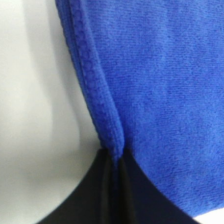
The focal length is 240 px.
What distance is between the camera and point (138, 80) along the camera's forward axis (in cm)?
12.6

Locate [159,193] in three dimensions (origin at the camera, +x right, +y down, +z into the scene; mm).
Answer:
(16, 27, 81)

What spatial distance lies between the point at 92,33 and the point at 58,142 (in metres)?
0.055

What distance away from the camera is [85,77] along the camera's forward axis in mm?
111

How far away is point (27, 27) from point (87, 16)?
0.092ft

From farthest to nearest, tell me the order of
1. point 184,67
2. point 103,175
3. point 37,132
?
point 184,67 > point 37,132 > point 103,175

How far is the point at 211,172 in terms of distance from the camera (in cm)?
14.8

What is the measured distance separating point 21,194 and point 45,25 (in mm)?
77

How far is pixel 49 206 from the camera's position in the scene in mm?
118

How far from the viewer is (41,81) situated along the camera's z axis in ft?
0.363

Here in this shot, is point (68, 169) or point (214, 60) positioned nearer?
point (68, 169)

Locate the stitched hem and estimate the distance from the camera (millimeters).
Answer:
(99, 115), 113 millimeters

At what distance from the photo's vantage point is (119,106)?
0.121 m

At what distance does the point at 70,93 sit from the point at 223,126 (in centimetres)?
9.8

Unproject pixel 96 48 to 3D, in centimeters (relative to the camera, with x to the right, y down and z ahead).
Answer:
(-0.7, -3.1, 11.6)

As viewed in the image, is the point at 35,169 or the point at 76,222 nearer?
the point at 76,222

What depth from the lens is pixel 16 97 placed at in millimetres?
107

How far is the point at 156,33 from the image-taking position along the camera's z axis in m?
0.130
